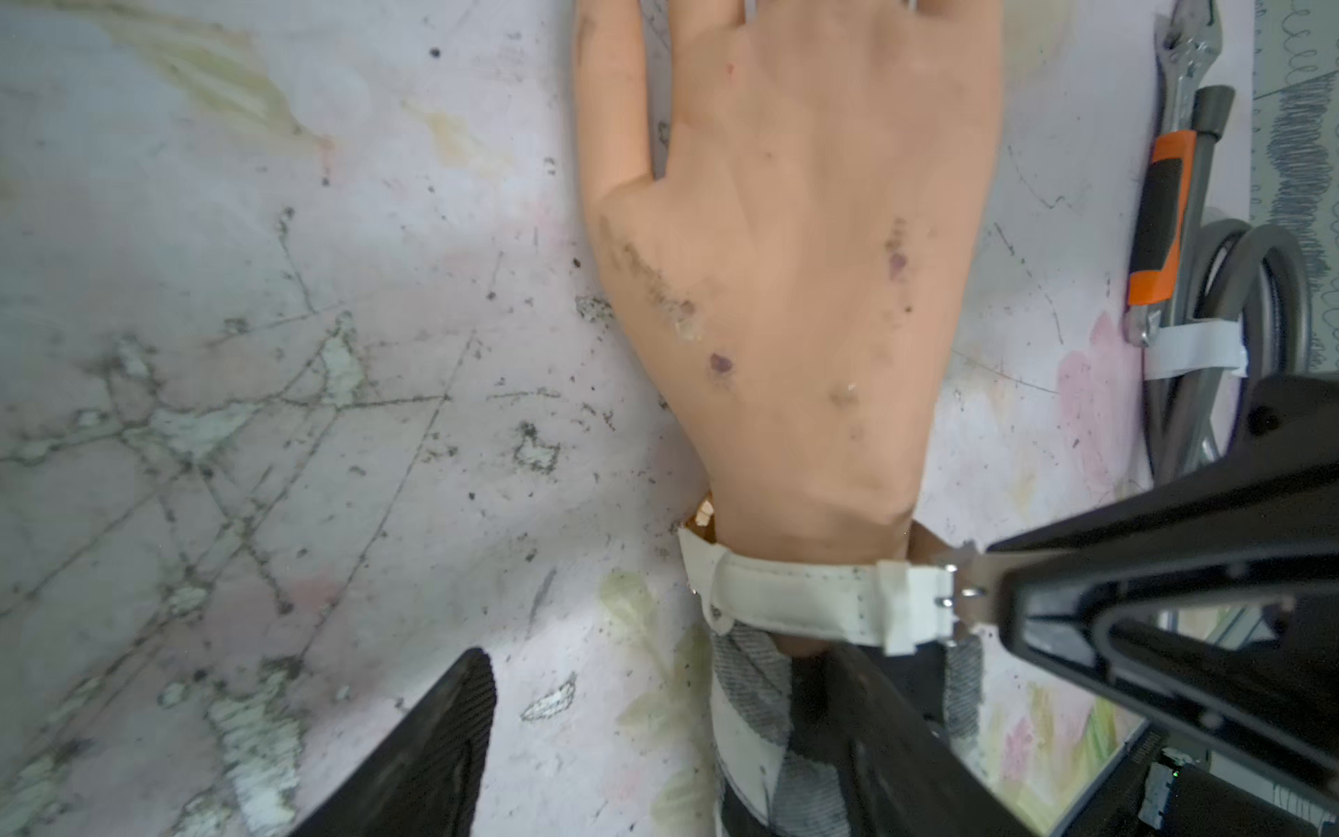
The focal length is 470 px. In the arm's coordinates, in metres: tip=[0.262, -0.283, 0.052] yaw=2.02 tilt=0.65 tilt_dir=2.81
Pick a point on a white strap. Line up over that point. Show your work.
White strap: at (867, 605)
Spot straight below the gripper: (597, 604)
Error right in the picture ≈ 0.032 m
Error up in the picture ≈ 0.016 m
Picture right, in the arm's axes = (cos(yaw), sin(yaw)) = (cos(2.02), sin(2.02)) = (-0.434, 0.901)
Picture up, in the arm's axes = (-sin(yaw), cos(yaw)) = (-0.901, -0.434)
Move = error right × picture right + error up × picture up = 0.032 × (-0.434, 0.901) + 0.016 × (-0.901, -0.434) = (-0.028, 0.022) m
Goal = tip + move = (0.262, -0.283) + (-0.028, 0.022) = (0.234, -0.261) m
Length of the move = √((-0.028)² + 0.022²) = 0.036 m
Lined up already (within 0.02 m)? 0.036 ≥ 0.02, so no
